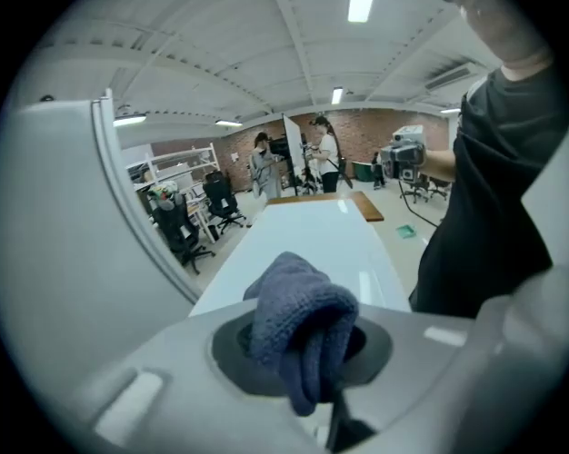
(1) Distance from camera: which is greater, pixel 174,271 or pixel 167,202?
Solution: pixel 167,202
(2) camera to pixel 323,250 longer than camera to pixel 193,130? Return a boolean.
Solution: false
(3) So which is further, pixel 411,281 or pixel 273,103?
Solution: pixel 273,103
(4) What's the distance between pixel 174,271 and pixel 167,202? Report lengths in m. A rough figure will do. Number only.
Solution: 1.3
